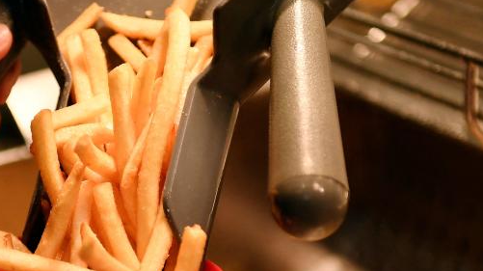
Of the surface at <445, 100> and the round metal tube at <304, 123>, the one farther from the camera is the surface at <445, 100>.
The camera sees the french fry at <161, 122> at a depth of 73 cm.
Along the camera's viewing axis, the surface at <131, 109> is 77 cm out.
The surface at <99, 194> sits 72 cm from the camera.
